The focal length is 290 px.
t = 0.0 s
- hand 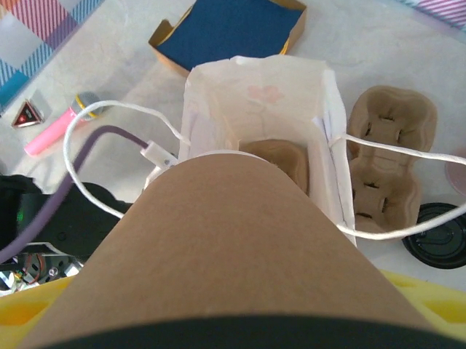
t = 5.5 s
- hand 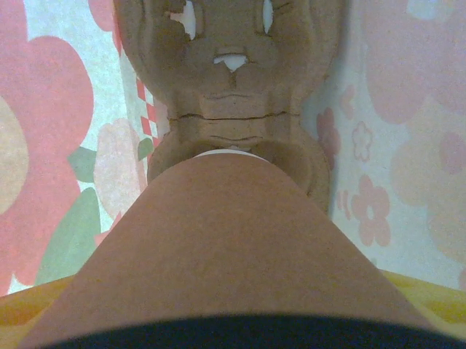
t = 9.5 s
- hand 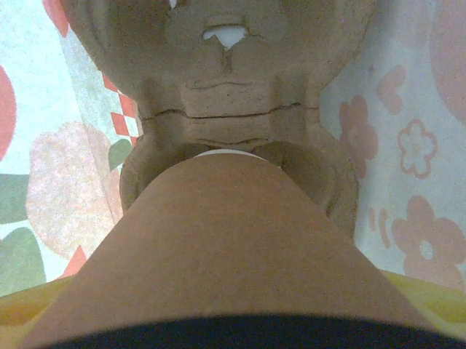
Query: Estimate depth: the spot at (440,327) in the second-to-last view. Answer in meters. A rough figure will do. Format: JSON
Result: {"value_m": 0.06}
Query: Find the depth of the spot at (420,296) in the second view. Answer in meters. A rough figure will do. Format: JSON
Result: {"value_m": 0.07}
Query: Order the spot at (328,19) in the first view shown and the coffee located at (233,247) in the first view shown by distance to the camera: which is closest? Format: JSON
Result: {"value": "coffee located at (233,247) in the first view shown"}
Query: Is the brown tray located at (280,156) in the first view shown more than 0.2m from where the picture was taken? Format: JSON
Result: {"value": true}
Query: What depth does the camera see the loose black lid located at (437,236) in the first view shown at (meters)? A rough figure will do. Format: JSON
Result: {"value_m": 0.40}
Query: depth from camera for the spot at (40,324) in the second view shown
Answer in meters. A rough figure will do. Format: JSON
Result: {"value_m": 0.06}
